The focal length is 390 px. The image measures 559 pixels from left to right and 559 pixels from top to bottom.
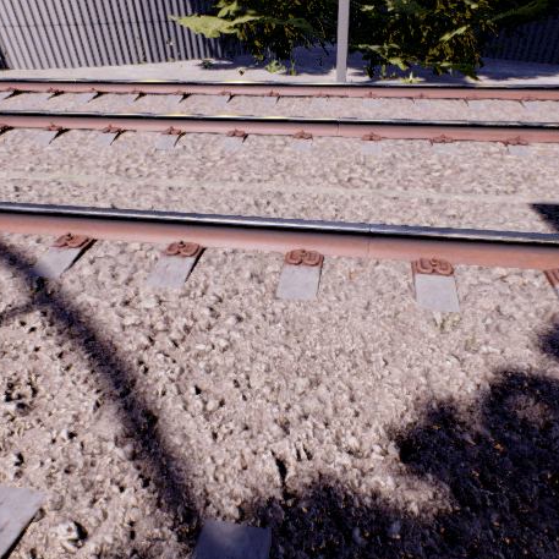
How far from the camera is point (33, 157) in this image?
4.50m

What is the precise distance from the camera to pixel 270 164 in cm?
404

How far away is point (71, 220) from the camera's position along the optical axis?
2783 millimetres

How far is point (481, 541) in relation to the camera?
1.25 metres

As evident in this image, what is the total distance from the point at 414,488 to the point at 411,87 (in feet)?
19.5

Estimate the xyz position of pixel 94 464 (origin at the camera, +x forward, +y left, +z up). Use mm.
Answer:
(1538, 673, -671)

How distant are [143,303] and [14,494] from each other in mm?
1005

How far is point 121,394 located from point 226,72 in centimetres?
924

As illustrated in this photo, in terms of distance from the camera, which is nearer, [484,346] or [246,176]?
[484,346]

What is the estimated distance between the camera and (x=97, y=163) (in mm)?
4315

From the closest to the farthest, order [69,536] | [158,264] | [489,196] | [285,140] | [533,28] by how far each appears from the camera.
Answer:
[69,536] → [158,264] → [489,196] → [285,140] → [533,28]

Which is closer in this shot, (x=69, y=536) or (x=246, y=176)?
(x=69, y=536)

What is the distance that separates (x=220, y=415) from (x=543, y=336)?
158 cm

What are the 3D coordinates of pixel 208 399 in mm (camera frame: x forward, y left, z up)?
(1729, 296, -502)

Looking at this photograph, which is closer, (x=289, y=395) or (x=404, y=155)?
(x=289, y=395)

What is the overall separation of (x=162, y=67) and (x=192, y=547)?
1115 centimetres

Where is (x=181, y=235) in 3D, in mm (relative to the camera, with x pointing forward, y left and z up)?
(2647, 646, 305)

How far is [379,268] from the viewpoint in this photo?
2.38 metres

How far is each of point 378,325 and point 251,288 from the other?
2.49 feet

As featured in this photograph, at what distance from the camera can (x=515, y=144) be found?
12.9ft

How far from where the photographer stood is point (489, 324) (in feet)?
6.44

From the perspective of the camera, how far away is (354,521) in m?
1.32

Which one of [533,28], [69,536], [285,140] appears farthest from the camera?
[533,28]
